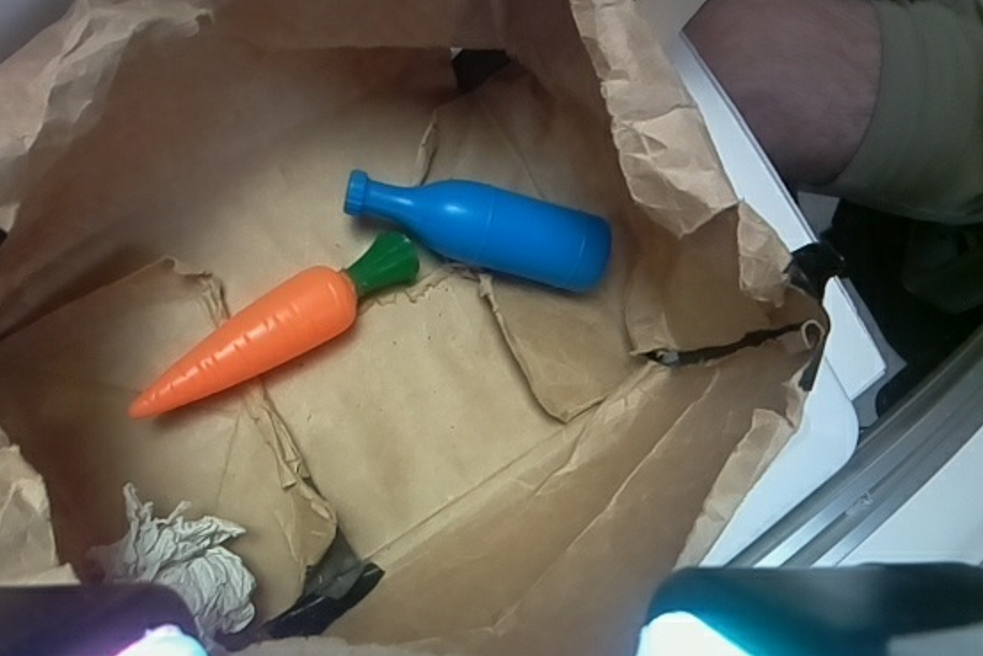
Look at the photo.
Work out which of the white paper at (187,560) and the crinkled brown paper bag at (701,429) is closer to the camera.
The crinkled brown paper bag
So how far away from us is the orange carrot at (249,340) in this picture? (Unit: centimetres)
22.1 cm
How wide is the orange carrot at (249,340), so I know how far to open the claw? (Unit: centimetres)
2.6 cm
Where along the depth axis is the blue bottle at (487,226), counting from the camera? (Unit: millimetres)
234 mm
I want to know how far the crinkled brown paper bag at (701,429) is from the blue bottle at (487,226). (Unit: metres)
0.116 m
